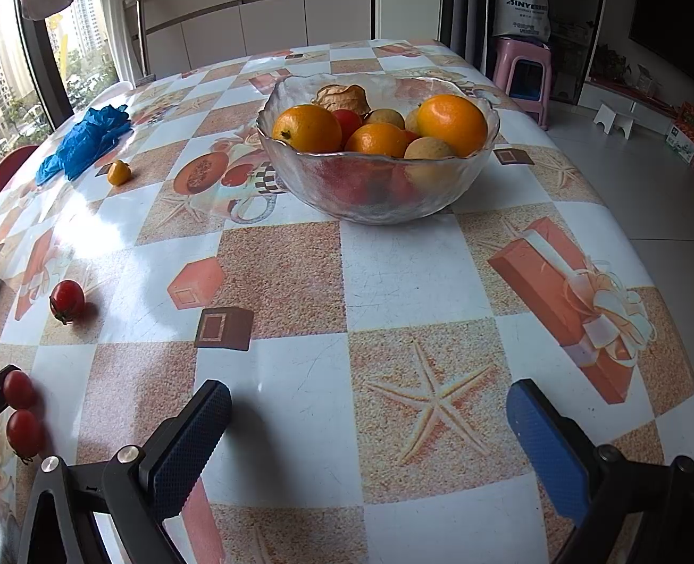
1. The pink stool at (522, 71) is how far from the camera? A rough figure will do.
Roughly 115 centimetres.
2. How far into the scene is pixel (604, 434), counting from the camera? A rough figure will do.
It's 9 centimetres away.
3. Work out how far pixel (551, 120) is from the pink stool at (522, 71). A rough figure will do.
About 46 centimetres apart.
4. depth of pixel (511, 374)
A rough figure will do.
About 11 centimetres from the camera.
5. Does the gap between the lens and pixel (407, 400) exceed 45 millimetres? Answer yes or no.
yes
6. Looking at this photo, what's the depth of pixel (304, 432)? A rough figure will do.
Roughly 10 centimetres from the viewpoint.
